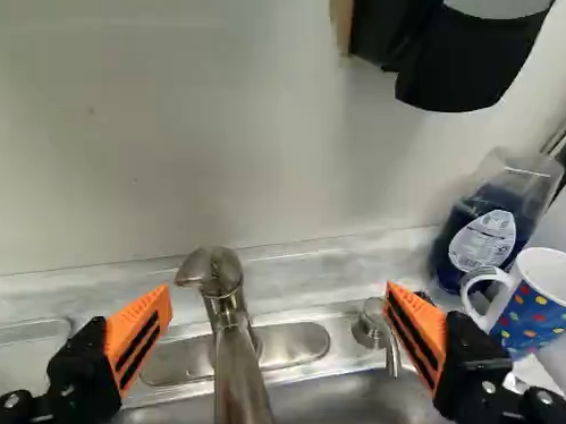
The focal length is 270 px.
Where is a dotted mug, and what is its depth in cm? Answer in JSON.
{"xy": [550, 290], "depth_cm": 29.2}
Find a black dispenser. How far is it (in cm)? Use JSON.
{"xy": [449, 15], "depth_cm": 16.3}
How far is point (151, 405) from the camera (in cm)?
33.9
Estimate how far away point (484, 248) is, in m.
0.345
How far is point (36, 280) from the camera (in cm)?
36.7
